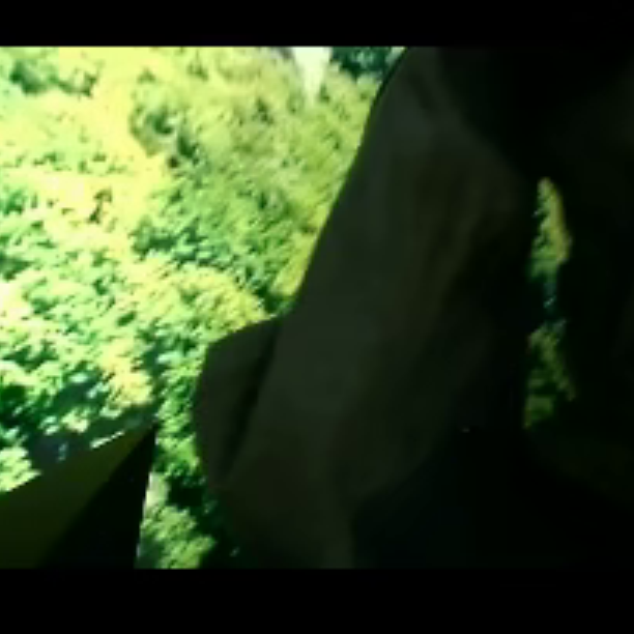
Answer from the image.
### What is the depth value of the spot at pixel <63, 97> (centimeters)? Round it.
The depth is 23 centimeters.

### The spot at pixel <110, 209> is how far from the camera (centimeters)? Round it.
Depth: 24 centimeters.

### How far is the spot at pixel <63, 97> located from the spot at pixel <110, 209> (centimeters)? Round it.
Close to 4 centimeters.

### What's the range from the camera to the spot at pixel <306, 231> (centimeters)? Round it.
Maybe 29 centimeters.

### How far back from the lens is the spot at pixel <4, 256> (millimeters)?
Around 219 millimeters.

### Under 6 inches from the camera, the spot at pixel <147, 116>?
No.

